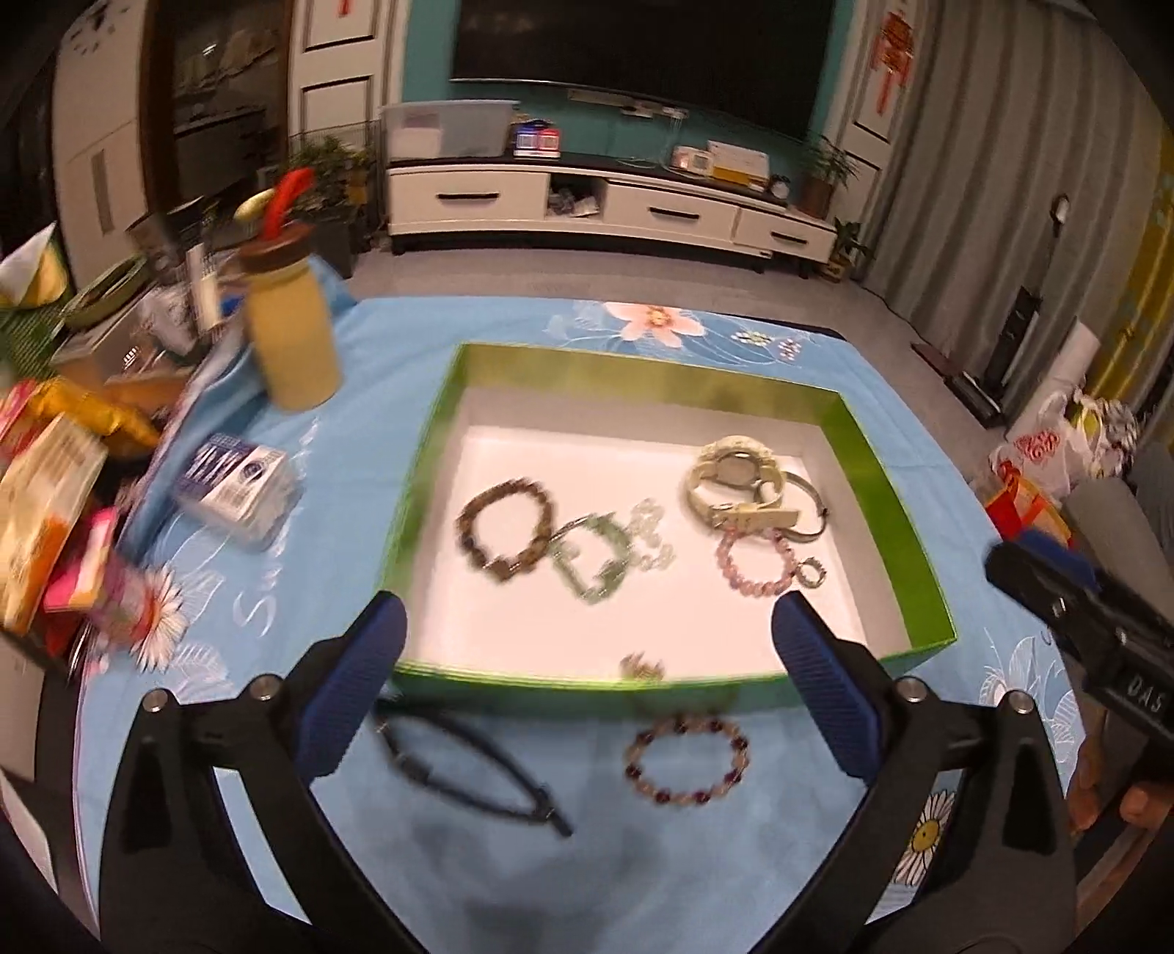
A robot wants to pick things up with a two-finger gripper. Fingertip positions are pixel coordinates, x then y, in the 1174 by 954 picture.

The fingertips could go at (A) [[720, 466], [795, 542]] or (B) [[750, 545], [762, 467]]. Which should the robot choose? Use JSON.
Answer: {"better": "B", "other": "finger_hits_object"}

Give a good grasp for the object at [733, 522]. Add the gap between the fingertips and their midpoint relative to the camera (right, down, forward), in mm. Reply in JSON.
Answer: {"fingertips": [[674, 508], [786, 498]], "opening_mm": 89, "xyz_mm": [98, 25, 289]}

